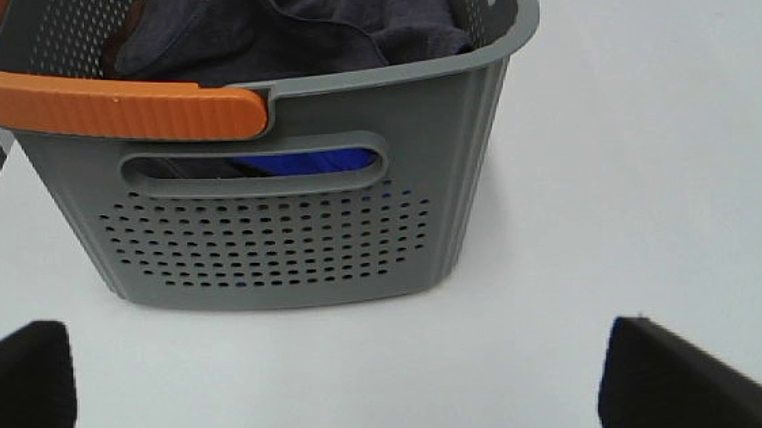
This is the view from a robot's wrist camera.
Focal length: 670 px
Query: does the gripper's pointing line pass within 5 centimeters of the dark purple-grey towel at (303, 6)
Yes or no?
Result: Yes
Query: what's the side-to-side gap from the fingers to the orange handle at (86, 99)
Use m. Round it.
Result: Left 0.10 meters
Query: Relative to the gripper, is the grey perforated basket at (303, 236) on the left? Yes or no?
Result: Yes
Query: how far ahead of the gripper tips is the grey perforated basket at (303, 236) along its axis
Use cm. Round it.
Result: 22 centimeters
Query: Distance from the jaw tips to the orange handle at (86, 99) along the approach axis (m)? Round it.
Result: 0.16 meters
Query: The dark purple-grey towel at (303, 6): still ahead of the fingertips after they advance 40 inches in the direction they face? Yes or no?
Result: No
